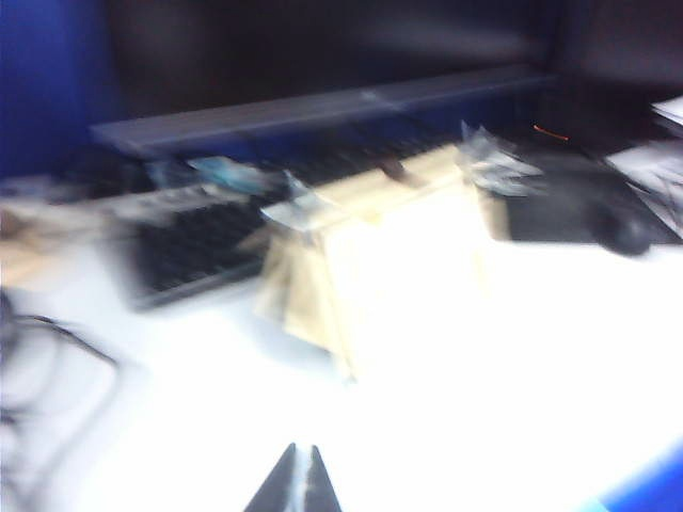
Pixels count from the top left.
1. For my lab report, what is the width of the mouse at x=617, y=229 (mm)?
51 millimeters
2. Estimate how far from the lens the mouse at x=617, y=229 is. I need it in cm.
58.3 centimeters
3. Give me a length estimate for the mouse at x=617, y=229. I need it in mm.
78 millimeters
